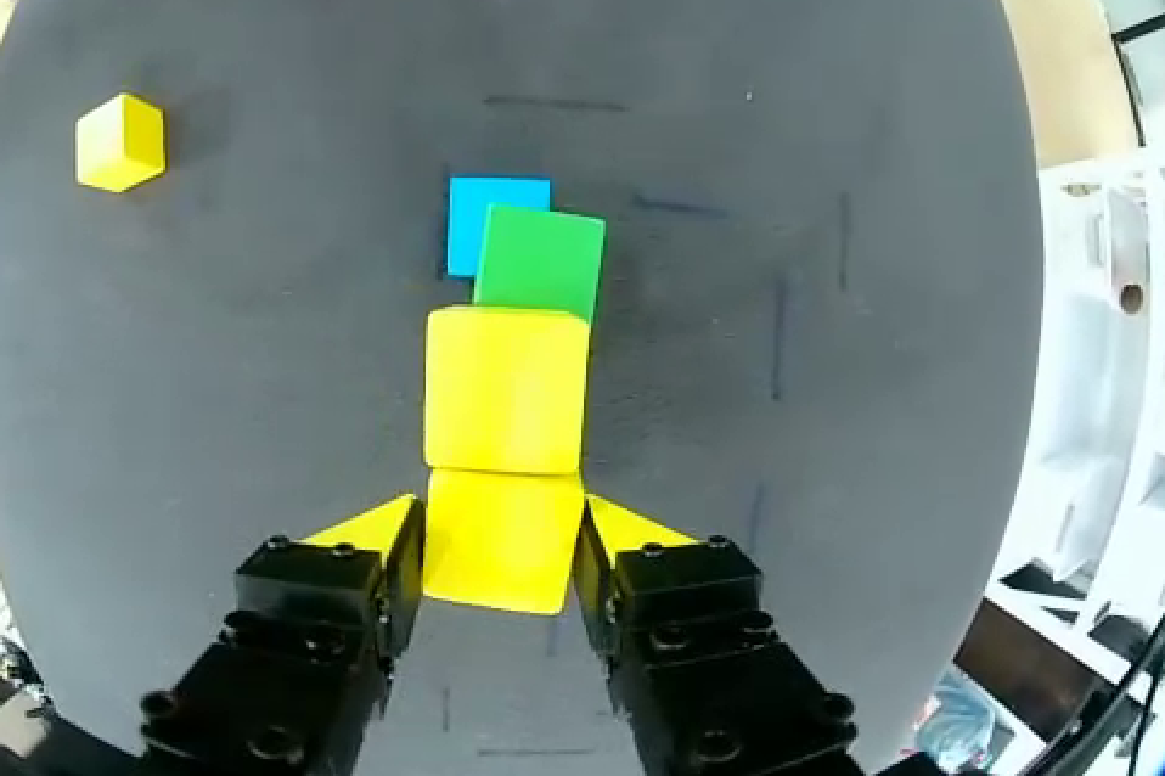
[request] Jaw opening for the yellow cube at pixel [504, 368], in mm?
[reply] 29 millimeters
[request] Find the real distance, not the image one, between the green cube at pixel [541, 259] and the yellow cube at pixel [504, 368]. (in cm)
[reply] 3.8 centimeters
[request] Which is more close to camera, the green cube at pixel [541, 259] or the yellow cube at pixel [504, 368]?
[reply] The yellow cube
